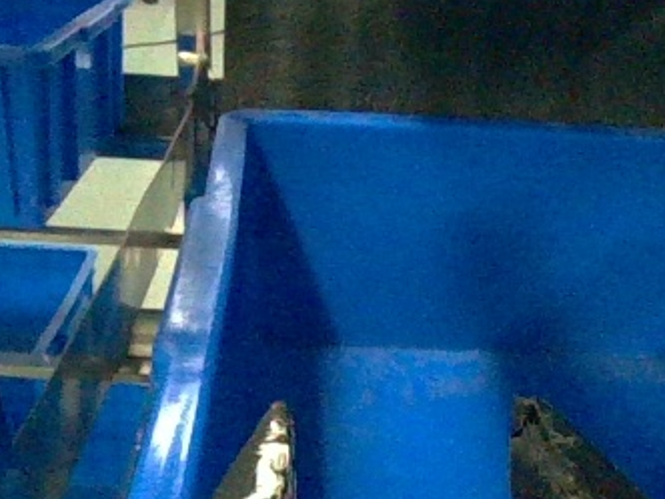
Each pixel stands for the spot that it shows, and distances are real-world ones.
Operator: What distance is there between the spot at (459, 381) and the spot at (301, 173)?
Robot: About 173 millimetres.
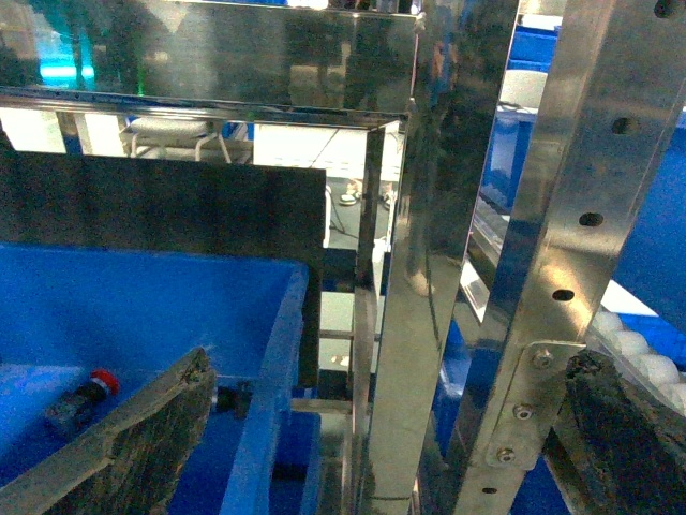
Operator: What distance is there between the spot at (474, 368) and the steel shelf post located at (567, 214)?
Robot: About 145 millimetres.
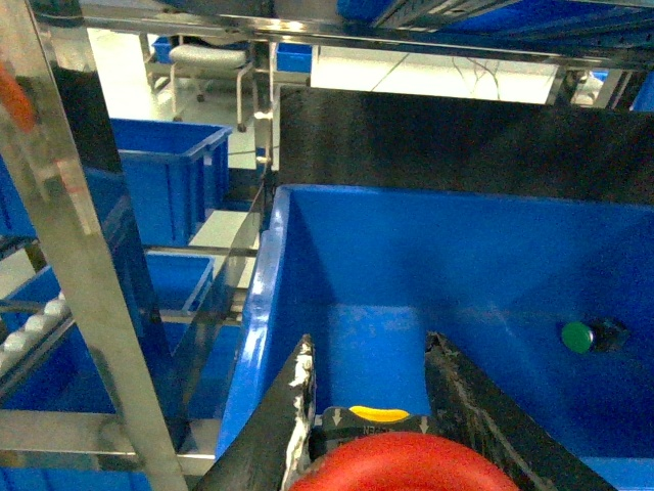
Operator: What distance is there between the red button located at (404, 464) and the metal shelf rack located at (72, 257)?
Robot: About 219 millimetres.
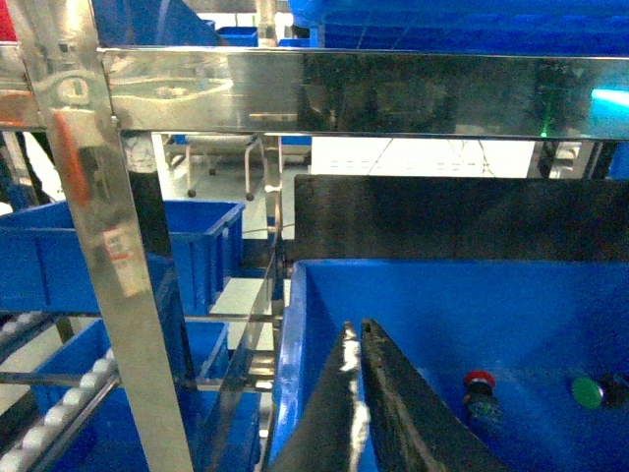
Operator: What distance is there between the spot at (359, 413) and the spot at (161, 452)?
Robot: About 290 millimetres.
